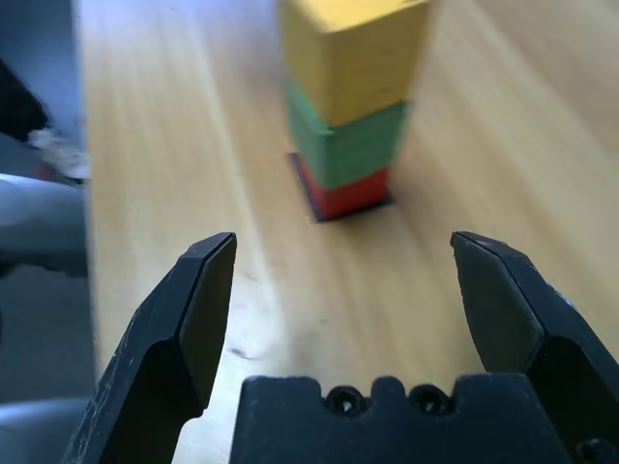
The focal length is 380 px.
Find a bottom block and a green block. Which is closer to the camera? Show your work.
Bottom block: pixel (366, 193), depth ~ 20.5 cm
Green block: pixel (342, 155), depth ~ 17.0 cm
Depths: 17.0 < 20.5
Answer: green block
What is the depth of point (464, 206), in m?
0.212
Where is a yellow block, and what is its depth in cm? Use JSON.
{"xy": [351, 50], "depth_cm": 12.5}
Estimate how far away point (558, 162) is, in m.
0.224
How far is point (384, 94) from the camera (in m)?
0.147
